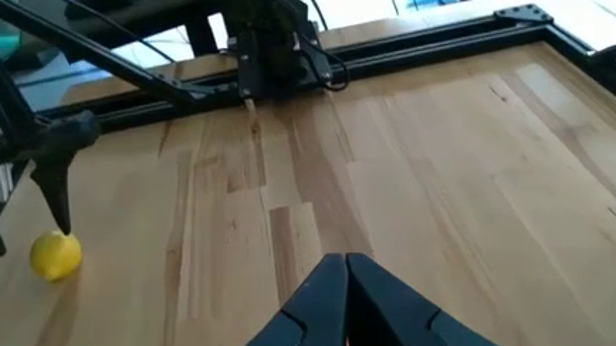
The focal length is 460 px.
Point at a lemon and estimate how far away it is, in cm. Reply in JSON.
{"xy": [57, 253], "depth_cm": 42.2}
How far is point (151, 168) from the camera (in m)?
0.557
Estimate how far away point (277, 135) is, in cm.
56.5
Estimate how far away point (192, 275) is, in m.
0.418
